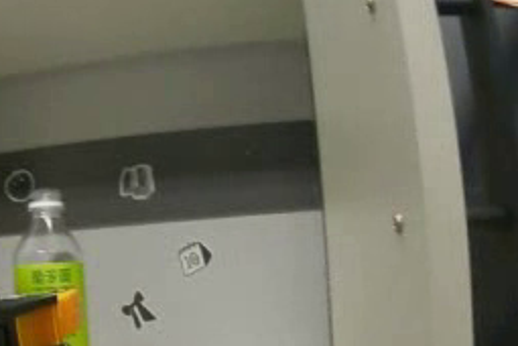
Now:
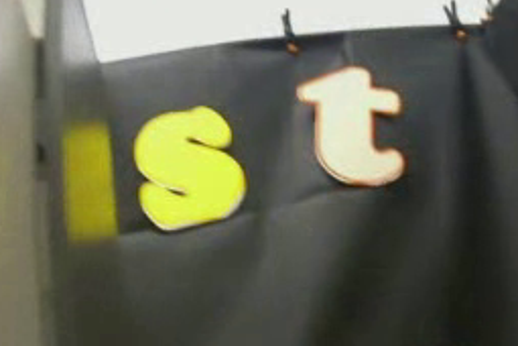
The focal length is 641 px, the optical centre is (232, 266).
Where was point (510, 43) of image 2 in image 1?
out of view
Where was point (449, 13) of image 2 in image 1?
out of view
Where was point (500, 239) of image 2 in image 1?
out of view
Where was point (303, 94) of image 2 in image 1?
out of view
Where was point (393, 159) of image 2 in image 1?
out of view
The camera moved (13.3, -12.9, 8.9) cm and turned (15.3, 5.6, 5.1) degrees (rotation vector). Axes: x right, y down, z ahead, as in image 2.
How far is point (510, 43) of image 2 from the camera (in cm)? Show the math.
Same point in image 1: out of view, so can't triangulate
Depth by eye: about 128.2 cm
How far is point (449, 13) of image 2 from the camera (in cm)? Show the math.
Same point in image 1: out of view, so can't triangulate
Depth by eye: about 136.8 cm
